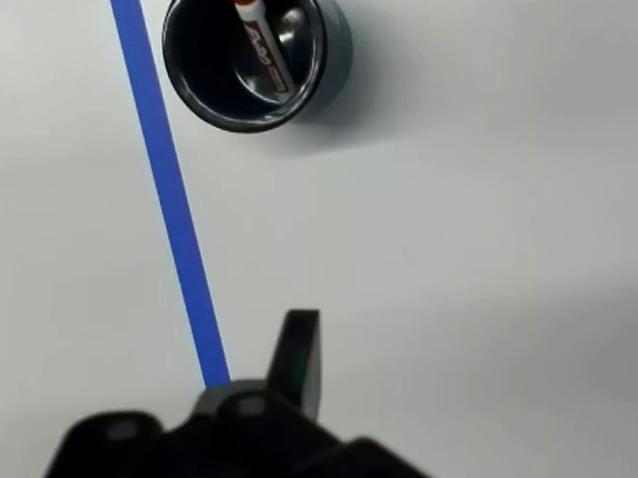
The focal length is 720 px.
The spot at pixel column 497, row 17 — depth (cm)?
47.7cm
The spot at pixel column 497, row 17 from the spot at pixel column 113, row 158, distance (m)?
0.307m
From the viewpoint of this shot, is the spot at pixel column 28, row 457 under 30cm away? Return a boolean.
false
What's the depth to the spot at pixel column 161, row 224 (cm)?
57.5cm
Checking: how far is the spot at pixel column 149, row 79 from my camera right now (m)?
0.553m
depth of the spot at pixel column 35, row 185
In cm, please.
59.8cm
